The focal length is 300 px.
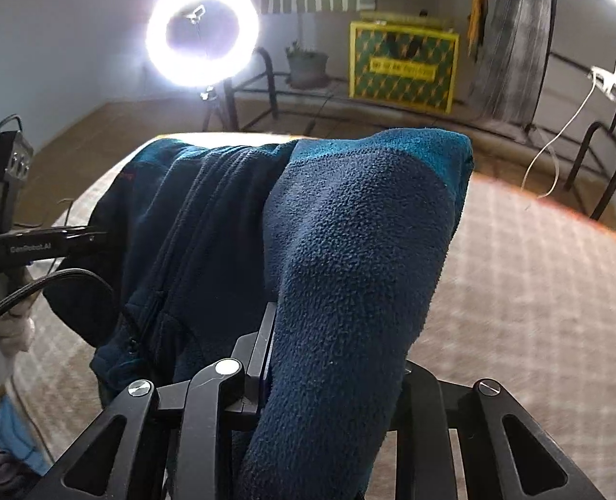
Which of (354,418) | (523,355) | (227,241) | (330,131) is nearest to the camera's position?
(354,418)

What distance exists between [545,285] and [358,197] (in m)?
0.368

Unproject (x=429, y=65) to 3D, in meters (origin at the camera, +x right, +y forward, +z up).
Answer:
(0.354, 0.684, 0.535)

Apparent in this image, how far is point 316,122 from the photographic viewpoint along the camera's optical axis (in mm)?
1221

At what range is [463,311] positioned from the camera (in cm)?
28.0

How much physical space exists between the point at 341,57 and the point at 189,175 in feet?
3.386

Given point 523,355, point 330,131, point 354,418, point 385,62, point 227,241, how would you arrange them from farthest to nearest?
point 330,131 → point 385,62 → point 523,355 → point 227,241 → point 354,418

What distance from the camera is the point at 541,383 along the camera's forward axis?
0.210 meters

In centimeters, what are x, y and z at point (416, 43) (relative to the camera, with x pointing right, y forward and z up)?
(30.8, 64.9, 58.7)

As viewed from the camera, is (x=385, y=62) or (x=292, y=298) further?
(x=385, y=62)

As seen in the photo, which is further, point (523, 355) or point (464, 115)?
point (464, 115)

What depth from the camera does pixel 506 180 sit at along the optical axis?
3.094ft

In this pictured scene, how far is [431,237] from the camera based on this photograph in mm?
72

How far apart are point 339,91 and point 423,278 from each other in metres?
1.054

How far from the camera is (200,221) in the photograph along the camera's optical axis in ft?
0.478

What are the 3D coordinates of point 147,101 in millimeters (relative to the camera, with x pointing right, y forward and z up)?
(-1207, 1750, 1077)

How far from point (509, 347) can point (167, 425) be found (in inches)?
12.26

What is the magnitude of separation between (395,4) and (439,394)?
1113 millimetres

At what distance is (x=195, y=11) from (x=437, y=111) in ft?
2.434

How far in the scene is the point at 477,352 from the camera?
248mm

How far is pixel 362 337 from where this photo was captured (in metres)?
0.061

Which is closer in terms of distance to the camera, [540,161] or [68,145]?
[540,161]

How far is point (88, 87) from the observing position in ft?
5.548
